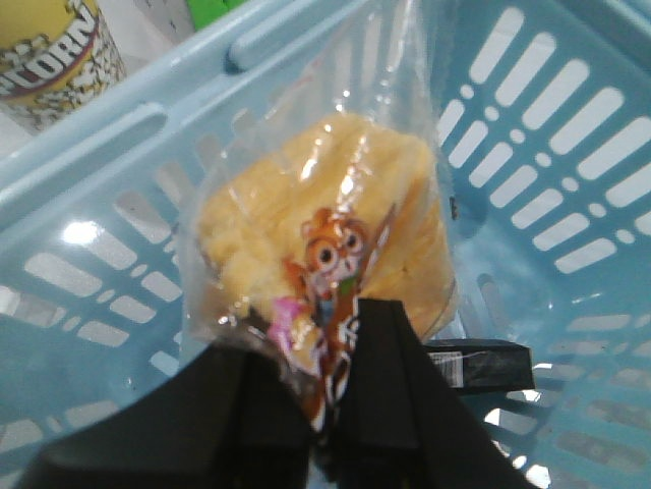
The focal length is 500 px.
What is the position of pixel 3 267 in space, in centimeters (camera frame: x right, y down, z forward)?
(-11.2, 1.6, 17.5)

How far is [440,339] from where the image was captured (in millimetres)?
320

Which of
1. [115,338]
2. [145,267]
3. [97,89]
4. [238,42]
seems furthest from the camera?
[97,89]

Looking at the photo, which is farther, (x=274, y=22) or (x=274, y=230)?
(x=274, y=22)

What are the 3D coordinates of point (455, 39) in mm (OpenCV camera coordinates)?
(67, -95, 262)

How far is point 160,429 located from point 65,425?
0.657 feet

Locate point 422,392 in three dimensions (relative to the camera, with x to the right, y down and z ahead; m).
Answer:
(0.016, 0.028, 0.083)

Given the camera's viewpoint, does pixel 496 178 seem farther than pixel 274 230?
Yes

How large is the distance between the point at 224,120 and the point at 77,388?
0.158 meters

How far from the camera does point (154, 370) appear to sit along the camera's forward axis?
1.023ft

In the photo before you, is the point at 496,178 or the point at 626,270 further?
the point at 496,178

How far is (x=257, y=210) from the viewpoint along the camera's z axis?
0.112m

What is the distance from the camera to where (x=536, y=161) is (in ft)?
0.909

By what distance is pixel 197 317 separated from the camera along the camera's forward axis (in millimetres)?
105

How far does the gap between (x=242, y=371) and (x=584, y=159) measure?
22.6 centimetres

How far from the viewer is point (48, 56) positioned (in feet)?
0.925

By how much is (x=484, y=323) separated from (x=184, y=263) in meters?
0.257

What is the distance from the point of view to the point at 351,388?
84 mm

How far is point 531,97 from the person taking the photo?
252 millimetres

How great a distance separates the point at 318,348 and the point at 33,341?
17.9cm

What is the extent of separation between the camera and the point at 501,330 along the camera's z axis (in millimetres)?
326

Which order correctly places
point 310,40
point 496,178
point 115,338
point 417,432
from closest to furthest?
point 417,432
point 310,40
point 115,338
point 496,178

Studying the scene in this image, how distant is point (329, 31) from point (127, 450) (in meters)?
0.181
